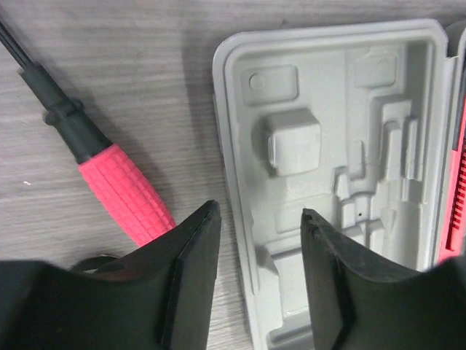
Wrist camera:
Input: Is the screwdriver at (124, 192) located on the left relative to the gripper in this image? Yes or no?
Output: yes
